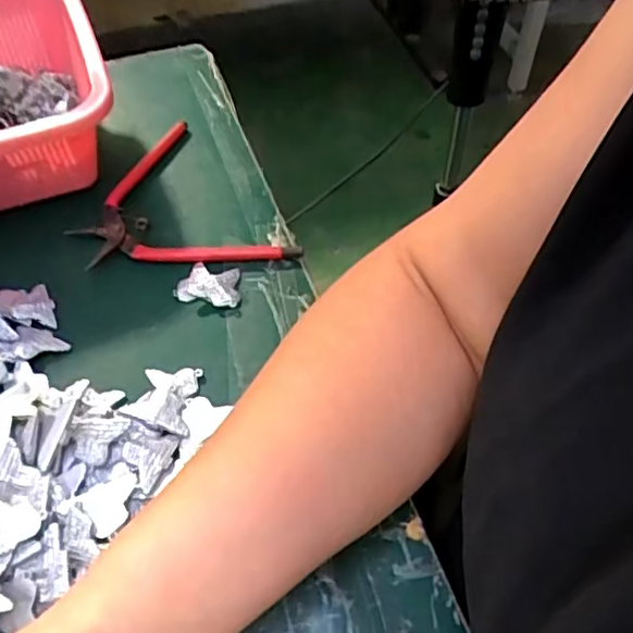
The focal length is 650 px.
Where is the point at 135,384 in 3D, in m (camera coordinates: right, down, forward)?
(-0.099, 0.037, 0.352)

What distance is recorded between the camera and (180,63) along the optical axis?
20.93 inches

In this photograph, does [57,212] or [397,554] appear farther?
[57,212]

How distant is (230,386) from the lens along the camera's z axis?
34.9 cm

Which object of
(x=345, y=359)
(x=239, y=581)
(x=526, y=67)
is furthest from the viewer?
(x=526, y=67)

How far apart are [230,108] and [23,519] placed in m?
0.34

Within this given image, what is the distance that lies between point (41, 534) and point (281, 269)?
0.657ft

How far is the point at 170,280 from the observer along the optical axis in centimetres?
39.9

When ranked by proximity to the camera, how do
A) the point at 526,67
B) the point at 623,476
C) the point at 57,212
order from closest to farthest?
the point at 623,476, the point at 57,212, the point at 526,67

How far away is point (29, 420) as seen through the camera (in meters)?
0.31

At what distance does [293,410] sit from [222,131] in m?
0.28

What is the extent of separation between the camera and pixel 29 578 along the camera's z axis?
0.28 m

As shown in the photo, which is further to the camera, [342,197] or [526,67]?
[526,67]

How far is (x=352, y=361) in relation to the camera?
27.7 centimetres

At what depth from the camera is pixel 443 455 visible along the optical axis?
0.30m

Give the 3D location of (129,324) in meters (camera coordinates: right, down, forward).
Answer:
(-0.110, 0.005, 0.381)

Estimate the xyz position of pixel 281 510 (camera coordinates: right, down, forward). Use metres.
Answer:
(-0.014, 0.075, 0.251)

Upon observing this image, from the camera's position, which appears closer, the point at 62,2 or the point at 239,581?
the point at 239,581

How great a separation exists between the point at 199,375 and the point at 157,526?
0.13 m

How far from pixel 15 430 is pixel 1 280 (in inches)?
4.65

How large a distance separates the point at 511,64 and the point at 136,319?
1785mm

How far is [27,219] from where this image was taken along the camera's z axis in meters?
0.43

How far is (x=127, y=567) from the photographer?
0.22m
